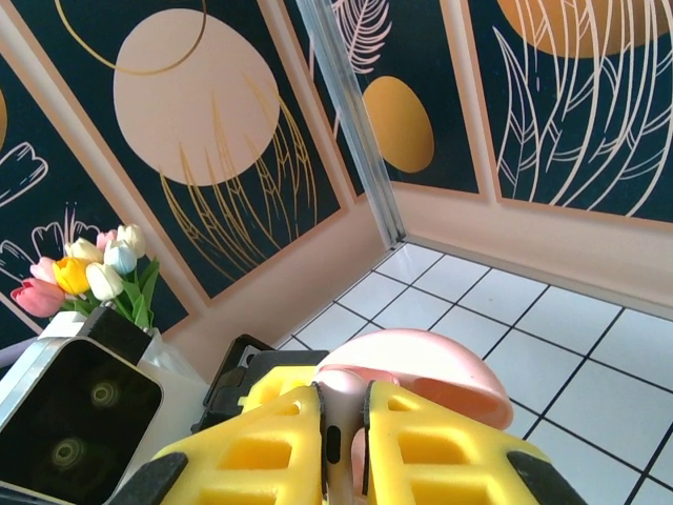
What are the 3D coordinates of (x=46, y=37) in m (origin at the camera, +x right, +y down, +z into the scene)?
(-0.358, -0.272, 0.510)

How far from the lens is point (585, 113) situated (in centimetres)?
47.4

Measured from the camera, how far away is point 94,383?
131mm

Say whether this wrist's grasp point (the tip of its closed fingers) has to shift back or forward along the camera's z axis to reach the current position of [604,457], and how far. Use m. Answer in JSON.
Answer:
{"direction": "forward", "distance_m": 0.313}

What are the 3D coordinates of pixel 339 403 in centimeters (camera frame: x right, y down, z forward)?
(0.1, 3.1, 8.7)

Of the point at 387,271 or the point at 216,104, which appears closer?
the point at 216,104

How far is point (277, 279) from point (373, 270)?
18.6 cm

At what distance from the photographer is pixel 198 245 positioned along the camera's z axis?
0.684m

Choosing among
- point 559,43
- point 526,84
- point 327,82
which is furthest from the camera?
point 327,82

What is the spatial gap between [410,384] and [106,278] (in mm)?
458

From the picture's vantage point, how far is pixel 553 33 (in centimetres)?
45.0

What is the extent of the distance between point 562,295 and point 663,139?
0.239m

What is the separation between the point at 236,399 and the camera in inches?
5.87

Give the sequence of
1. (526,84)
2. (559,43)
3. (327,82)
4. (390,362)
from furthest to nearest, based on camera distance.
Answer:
1. (327,82)
2. (526,84)
3. (559,43)
4. (390,362)

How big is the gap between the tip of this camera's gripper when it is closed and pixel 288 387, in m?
0.050

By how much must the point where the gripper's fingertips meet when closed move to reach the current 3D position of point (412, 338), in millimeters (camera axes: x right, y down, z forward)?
(16, -15, 8)

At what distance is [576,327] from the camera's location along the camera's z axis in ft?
1.763

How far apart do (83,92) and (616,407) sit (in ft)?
2.448

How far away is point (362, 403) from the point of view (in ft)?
0.290

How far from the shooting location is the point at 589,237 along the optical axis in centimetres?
56.2

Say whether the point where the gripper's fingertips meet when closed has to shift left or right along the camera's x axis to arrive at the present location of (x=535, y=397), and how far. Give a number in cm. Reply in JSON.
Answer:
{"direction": "right", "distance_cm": 23.1}

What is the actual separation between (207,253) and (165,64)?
29.1cm

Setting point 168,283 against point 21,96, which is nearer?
point 21,96

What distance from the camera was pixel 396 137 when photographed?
0.748 metres

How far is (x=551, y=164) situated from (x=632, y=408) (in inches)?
11.98

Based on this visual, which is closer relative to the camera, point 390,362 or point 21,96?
point 390,362

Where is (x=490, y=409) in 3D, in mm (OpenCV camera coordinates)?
(36, 36, 96)
